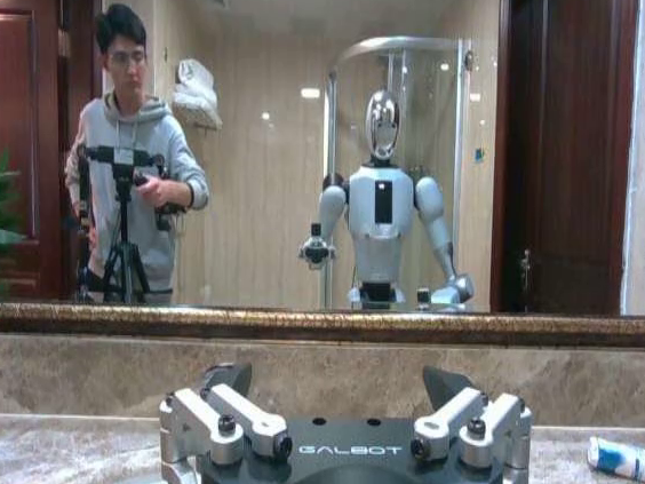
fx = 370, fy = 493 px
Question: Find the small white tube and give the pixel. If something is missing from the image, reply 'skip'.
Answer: column 634, row 462

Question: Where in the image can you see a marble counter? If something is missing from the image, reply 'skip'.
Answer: column 17, row 465

